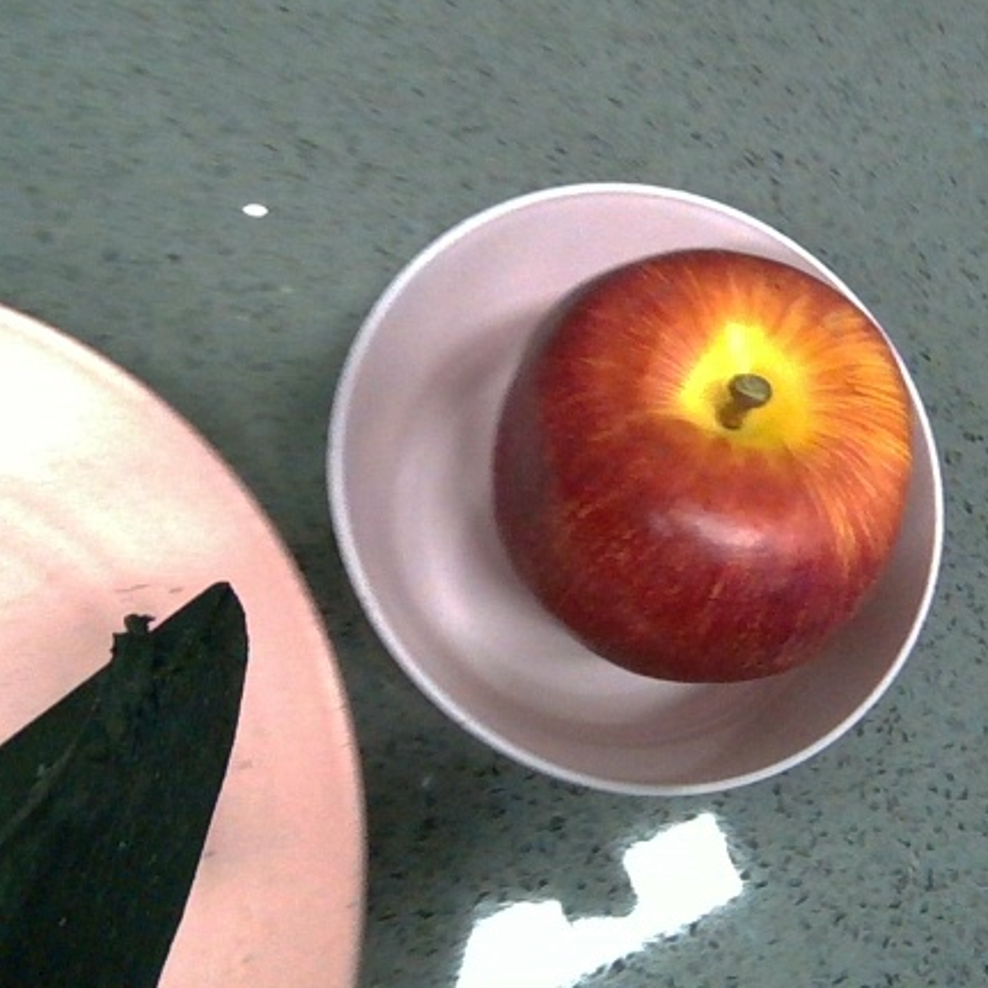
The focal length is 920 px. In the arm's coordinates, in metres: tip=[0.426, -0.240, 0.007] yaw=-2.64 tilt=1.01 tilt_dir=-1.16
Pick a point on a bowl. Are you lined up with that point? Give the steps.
Bowl: pixel (438, 344)
Going straight down, the gripper lands at: (527, 731)
Error right in the image ≈ -0.020 m
Error up in the image ≈ 0.077 m
Image right, in the arm's axes = (cos(yaw), sin(yaw)) = (cos(-2.64), sin(-2.64)) = (-0.877, -0.481)
Image up, in the arm's axes = (-sin(yaw), cos(yaw)) = (0.481, -0.877)
Move = error right × image right + error up × image up = -0.020 × (-0.877, -0.481) + 0.077 × (0.481, -0.877) = (0.055, -0.058) m
New position = tip + move = (0.426, -0.240) + (0.055, -0.058) = (0.481, -0.298) m
Distance to move = √(0.055² + (-0.058)²) = 0.080 m
Lined up (within 0.02 m)? 0.080 ≥ 0.02, so no
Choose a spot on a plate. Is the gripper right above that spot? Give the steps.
Plate: pixel (8, 500)
Going straight down, the gripper lands at: (527, 731)
Error right in the image ≈ -0.103 m
Error up in the image ≈ 0.043 m
Image right, in the arm's axes = (cos(yaw), sin(yaw)) = (cos(-2.64), sin(-2.64)) = (-0.877, -0.481)
Image up, in the arm's axes = (-sin(yaw), cos(yaw)) = (0.481, -0.877)
Move = error right × image right + error up × image up = -0.103 × (-0.877, -0.481) + 0.043 × (0.481, -0.877) = (0.111, 0.012) m
New position = tip + move = (0.426, -0.240) + (0.111, 0.012) = (0.537, -0.228) m
Distance to move = √(0.111² + 0.012²) = 0.112 m
Lined up (within 0.02 m)? 0.112 ≥ 0.02, so no
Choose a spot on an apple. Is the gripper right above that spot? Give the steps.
Apple: pixel (704, 438)
Going straight down, the gripper lands at: (527, 731)
Error right in the image ≈ 0.022 m
Error up in the image ≈ 0.039 m
Image right, in the arm's axes = (cos(yaw), sin(yaw)) = (cos(-2.64), sin(-2.64)) = (-0.877, -0.481)
Image up, in the arm's axes = (-sin(yaw), cos(yaw)) = (0.481, -0.877)
Move = error right × image right + error up × image up = 0.022 × (-0.877, -0.481) + 0.039 × (0.481, -0.877) = (-0.001, -0.045) m
New position = tip + move = (0.426, -0.240) + (-0.001, -0.045) = (0.425, -0.285) m
Distance to move = √((-0.001)² + (-0.045)²) = 0.045 m
Lined up (within 0.02 m)? 0.045 ≥ 0.02, so no
